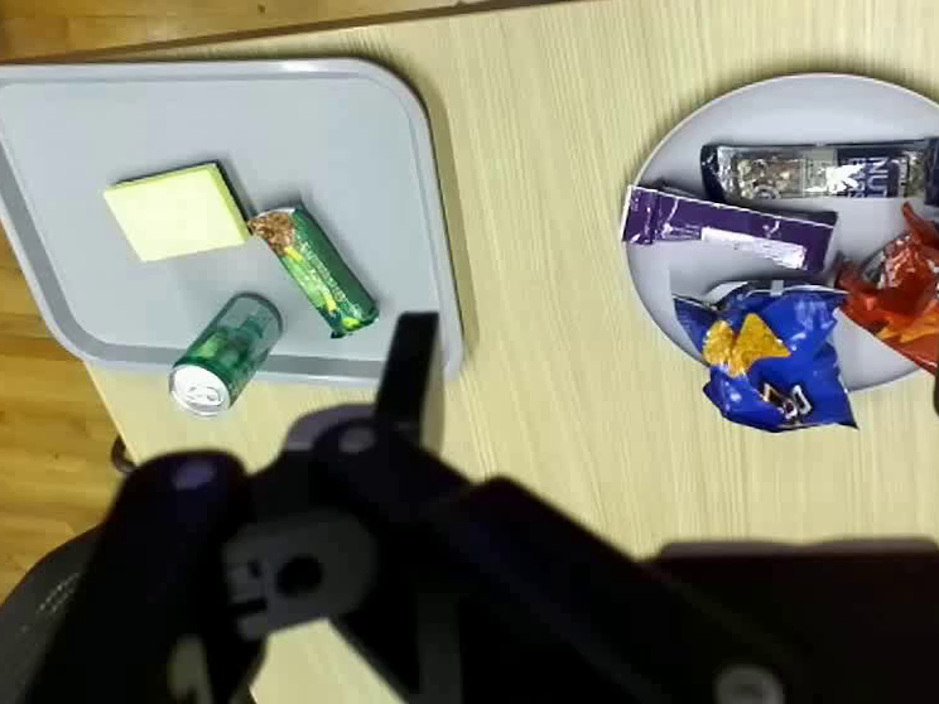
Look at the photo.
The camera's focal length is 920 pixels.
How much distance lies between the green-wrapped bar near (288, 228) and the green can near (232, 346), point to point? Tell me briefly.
roughly 111 mm

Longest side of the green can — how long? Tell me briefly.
Somewhere around 113 mm.

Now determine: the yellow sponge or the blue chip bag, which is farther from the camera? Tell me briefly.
The yellow sponge, I'd say.

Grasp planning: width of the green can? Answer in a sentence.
It's about 53 mm across.

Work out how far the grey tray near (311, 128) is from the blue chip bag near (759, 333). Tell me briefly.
About 369 mm.

